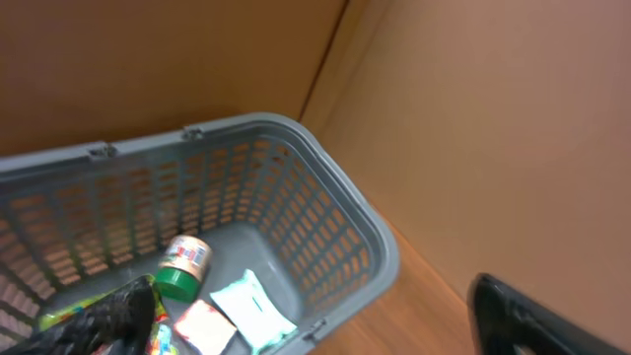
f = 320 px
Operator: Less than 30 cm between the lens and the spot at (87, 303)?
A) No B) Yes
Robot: A)
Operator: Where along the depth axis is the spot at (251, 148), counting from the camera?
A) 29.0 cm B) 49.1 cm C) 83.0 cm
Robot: B)
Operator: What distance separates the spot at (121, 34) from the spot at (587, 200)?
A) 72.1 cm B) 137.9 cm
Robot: A)
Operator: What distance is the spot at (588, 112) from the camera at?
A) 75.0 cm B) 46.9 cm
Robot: B)
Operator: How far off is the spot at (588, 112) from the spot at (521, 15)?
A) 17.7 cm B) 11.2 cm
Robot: A)
